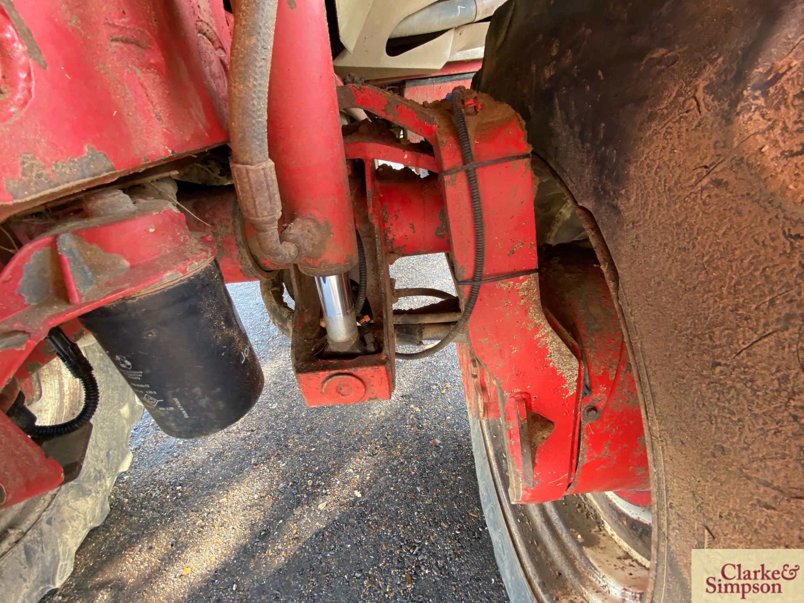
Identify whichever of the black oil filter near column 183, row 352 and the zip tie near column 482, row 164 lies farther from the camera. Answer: I think the zip tie.
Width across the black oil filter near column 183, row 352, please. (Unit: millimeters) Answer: Just about 144 mm.
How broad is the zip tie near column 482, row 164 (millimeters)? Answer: I'd say 6 mm.
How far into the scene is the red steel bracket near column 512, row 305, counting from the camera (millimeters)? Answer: 613 mm or so.
